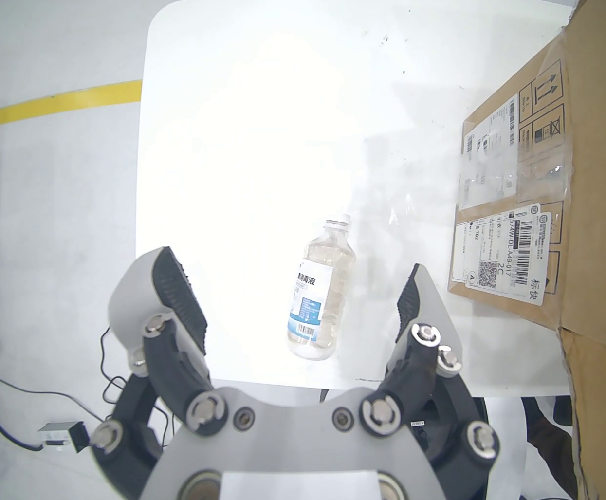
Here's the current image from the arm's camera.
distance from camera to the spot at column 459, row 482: 2.1 in
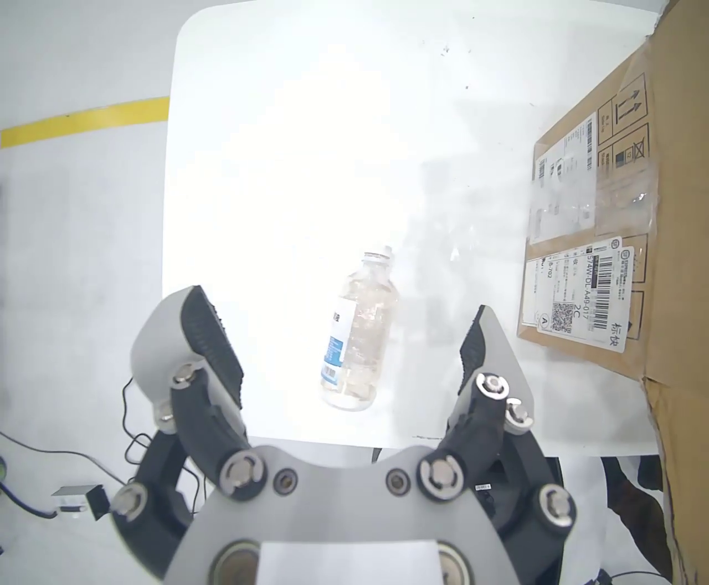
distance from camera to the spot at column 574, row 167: 9.3 in
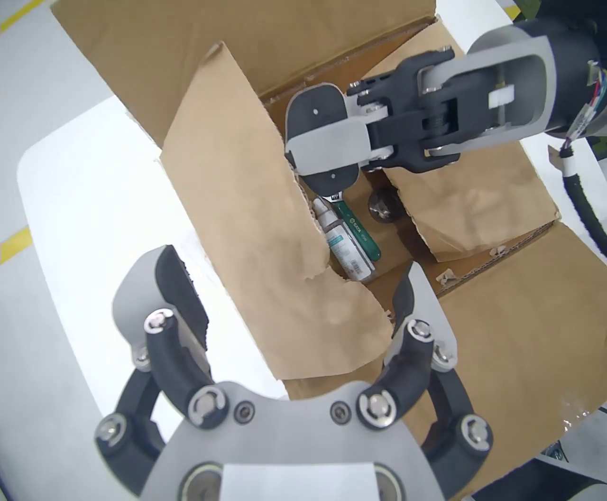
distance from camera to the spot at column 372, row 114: 4.1 in
